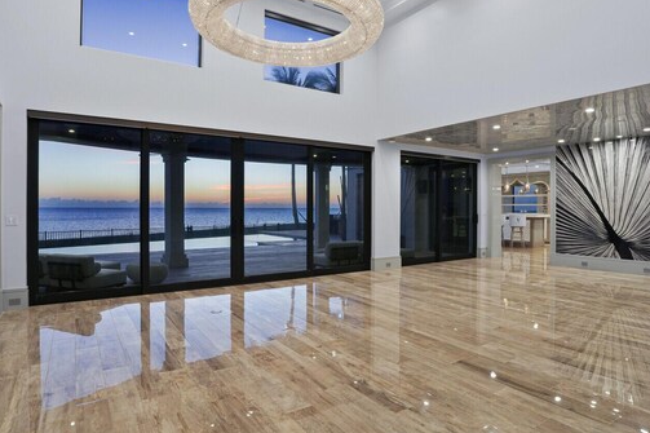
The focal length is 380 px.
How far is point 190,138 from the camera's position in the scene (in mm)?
6441

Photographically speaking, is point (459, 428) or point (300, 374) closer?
point (459, 428)

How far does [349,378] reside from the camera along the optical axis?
123 inches

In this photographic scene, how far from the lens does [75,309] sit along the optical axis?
16.9 ft

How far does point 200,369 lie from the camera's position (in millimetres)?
3291

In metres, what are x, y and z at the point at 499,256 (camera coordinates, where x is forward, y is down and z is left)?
(10.77, 1.12, -4.93)

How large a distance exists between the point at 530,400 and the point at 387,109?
6.37 m

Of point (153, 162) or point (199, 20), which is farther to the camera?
point (153, 162)

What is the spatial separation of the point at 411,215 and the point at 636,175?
15.5 ft

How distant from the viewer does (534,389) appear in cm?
294

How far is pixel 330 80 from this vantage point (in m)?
7.92

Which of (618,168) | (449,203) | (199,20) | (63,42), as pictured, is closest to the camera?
(199,20)

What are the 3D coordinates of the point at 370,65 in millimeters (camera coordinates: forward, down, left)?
(8274, -3360, -1007)

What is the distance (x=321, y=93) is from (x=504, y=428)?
6.59 metres

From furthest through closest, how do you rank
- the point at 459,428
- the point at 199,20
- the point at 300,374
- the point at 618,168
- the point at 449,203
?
1. the point at 449,203
2. the point at 618,168
3. the point at 199,20
4. the point at 300,374
5. the point at 459,428

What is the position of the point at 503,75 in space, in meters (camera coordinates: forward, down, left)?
(5.78, -2.18, -2.76)

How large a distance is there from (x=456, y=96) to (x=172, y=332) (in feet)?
18.6

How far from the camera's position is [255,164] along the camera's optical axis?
23.3 feet

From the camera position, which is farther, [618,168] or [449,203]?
[449,203]

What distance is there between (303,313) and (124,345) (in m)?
2.08

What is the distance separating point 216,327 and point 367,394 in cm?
219

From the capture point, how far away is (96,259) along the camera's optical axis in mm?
5851

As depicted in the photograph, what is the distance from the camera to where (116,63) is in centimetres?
571
